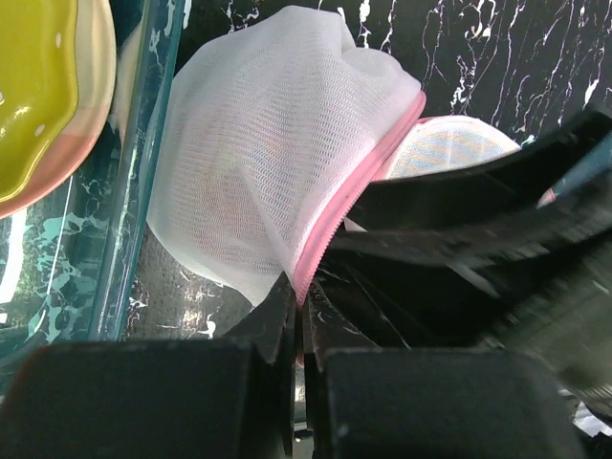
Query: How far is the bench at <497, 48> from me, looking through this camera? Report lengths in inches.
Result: Roughly 13.1 inches from the viewpoint.
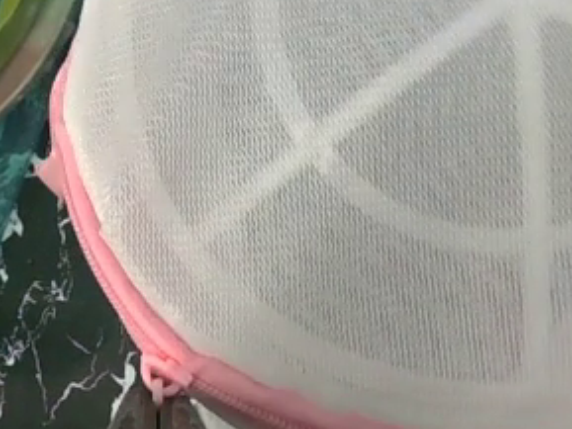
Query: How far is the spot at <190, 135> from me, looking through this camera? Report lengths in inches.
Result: Roughly 5.5 inches from the viewpoint.
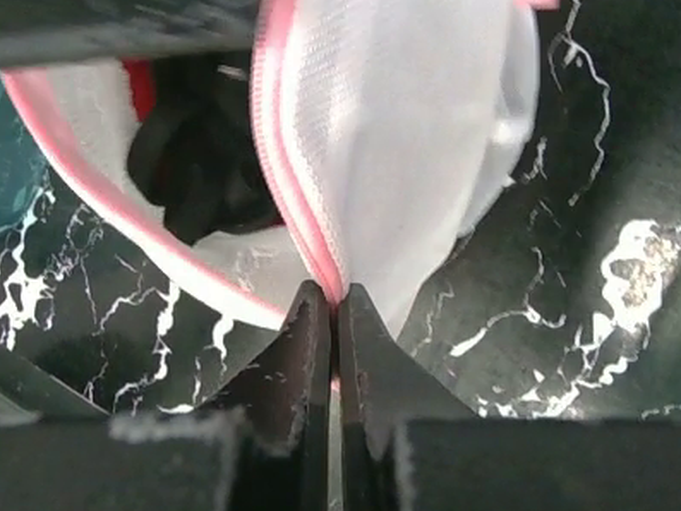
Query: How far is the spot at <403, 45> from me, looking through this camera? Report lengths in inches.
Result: Roughly 5.3 inches from the viewpoint.
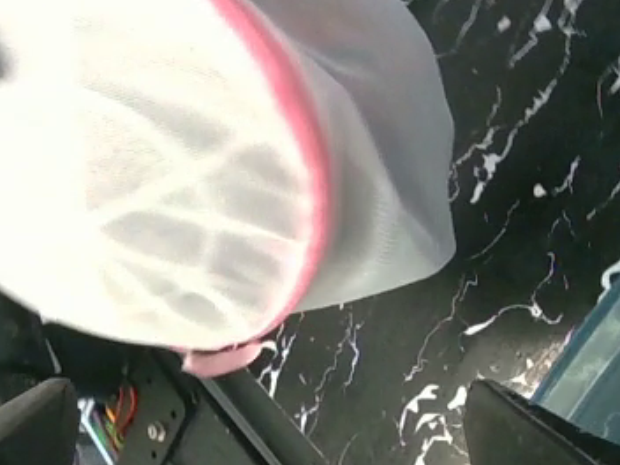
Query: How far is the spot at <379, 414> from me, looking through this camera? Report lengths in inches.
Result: Roughly 15.1 inches from the viewpoint.
